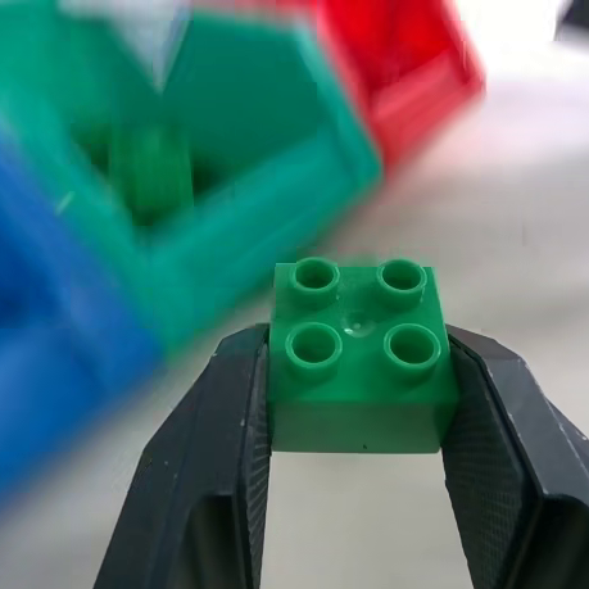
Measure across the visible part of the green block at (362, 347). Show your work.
True size ≈ 3.6 cm
Edge pixels: (361, 452), (364, 267)
Apparent size = √((364 − 361)² + (452 − 267)²) = 185 px
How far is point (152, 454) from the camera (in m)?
0.066
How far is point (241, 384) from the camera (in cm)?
7.6
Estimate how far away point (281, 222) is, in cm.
17.3
